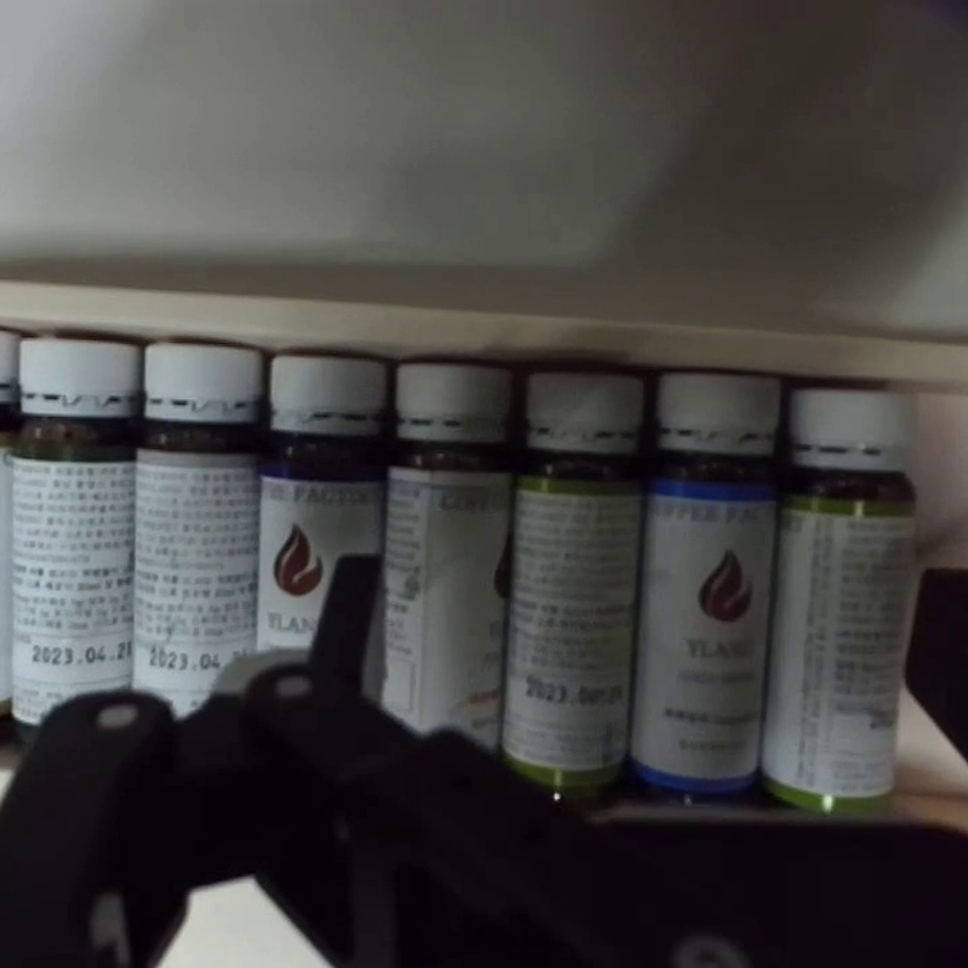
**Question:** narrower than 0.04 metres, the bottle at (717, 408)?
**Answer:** Yes.

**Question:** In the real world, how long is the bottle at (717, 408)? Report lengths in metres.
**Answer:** ~0.075 metres.

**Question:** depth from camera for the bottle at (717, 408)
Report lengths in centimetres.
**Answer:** ~16.9 centimetres.

